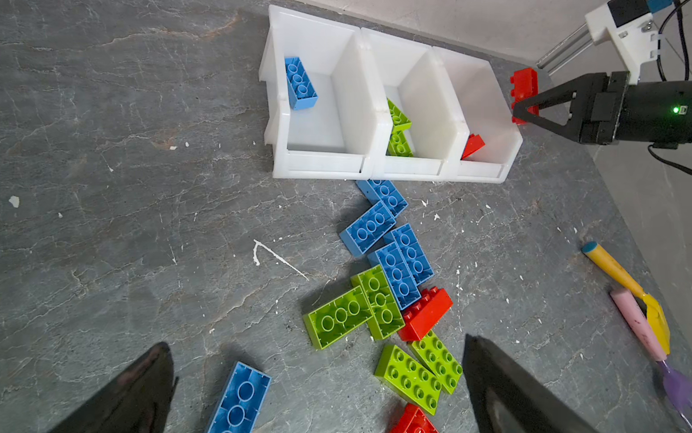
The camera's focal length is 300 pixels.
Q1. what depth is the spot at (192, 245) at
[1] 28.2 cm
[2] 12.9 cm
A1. 1

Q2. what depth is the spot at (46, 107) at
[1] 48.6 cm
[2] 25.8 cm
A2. 2

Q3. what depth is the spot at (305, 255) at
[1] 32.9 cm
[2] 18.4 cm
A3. 1

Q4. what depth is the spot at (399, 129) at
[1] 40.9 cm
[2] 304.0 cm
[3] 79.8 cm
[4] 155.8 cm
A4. 1

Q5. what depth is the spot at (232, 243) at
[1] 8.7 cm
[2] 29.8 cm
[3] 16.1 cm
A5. 2

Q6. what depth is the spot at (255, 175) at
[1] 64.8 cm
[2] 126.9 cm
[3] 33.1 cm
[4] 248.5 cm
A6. 3

